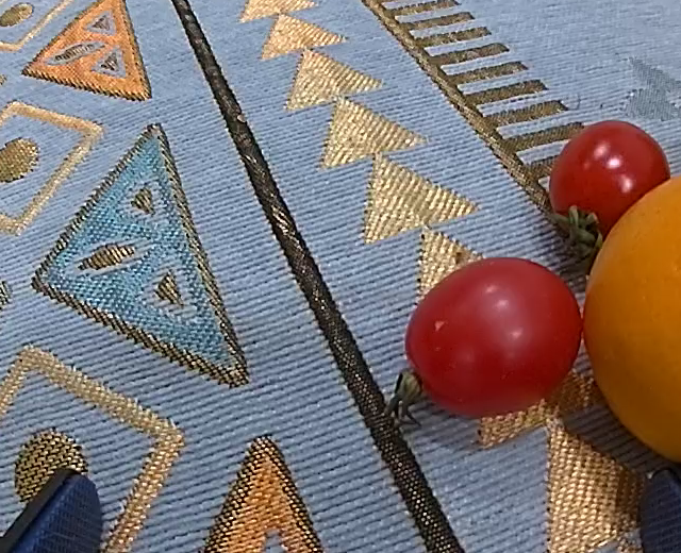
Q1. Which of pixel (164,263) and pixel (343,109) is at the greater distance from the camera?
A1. Pixel (343,109).

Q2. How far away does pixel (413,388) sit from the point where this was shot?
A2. 0.127 m.

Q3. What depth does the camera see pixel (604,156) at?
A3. 0.131 m.

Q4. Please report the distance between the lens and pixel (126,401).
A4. 0.128 m.

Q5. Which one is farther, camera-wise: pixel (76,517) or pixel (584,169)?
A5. Pixel (584,169).

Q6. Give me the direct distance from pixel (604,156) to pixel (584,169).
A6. 0.005 m.

